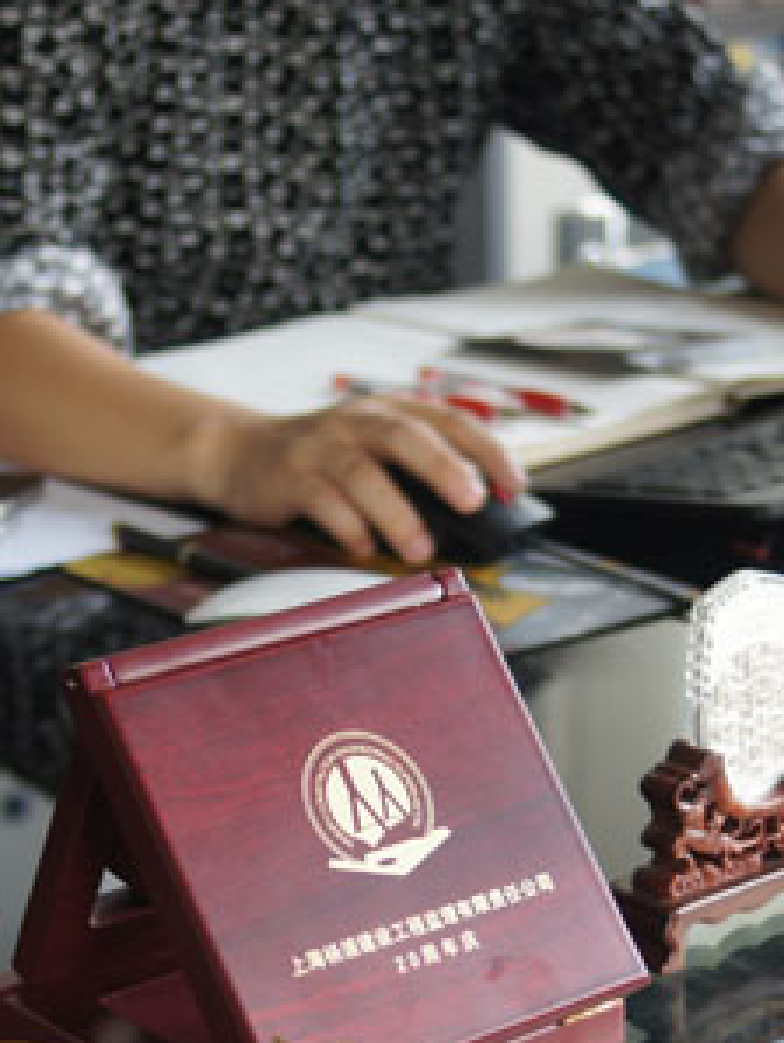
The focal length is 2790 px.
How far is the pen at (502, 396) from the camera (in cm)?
167.3
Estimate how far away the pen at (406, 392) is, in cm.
166.1
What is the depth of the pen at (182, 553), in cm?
139.2
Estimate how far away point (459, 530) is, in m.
1.42
